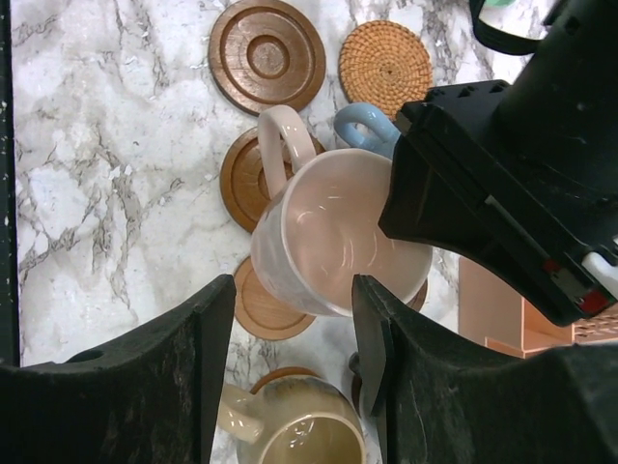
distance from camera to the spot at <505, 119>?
About 5 inches.
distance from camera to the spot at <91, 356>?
About 3 inches.
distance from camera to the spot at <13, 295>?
About 12 inches.
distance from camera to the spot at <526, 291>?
About 5 inches.
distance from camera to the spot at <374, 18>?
About 15 inches.
